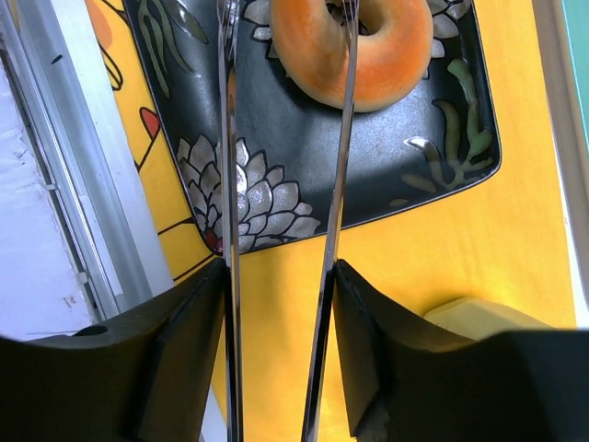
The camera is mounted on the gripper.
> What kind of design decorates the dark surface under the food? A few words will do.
Silvery flowers and green leaves
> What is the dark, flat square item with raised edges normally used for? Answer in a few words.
Serving or holding food
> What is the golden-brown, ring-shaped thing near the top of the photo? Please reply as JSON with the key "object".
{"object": "bagel"}
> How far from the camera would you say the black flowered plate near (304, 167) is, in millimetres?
230 mm
